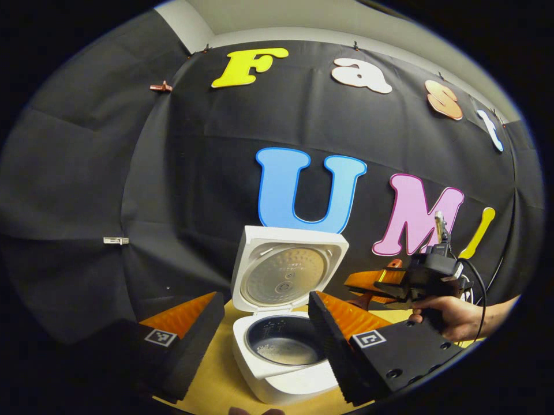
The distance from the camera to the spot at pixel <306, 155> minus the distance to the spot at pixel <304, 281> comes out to 0.130 meters.
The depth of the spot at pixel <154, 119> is 0.552 meters.
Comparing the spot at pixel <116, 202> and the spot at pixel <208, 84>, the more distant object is the spot at pixel <208, 84>.
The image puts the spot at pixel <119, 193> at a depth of 0.488 meters.
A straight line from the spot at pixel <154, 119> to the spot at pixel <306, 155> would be 0.634 meters long.
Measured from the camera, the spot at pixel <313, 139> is 0.527 meters away.
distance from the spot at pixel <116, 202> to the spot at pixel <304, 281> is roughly 0.687 meters
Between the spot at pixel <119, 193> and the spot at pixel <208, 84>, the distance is 0.598 meters.
